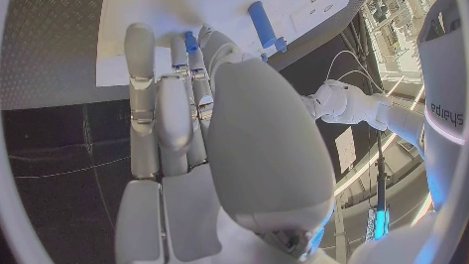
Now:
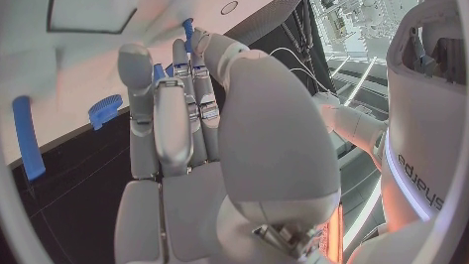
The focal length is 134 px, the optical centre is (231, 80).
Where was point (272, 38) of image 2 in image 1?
[332, 46]
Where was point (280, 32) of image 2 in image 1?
[339, 40]
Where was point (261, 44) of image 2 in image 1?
[323, 51]
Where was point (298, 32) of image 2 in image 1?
[355, 41]
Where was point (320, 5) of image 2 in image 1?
[373, 19]
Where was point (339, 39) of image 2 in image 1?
[393, 56]
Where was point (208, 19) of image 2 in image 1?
[317, 13]
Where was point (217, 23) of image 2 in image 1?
[317, 18]
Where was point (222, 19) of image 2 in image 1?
[320, 16]
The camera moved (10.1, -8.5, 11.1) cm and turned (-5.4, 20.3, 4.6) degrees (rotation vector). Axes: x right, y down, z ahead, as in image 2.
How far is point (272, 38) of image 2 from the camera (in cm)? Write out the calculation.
Same point in image 1: (332, 46)
Lens distortion: too large to triangulate
Estimated depth: about 66.0 cm
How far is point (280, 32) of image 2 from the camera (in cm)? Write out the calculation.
Same point in image 1: (339, 40)
Lens distortion: too large to triangulate
Estimated depth: about 64.5 cm
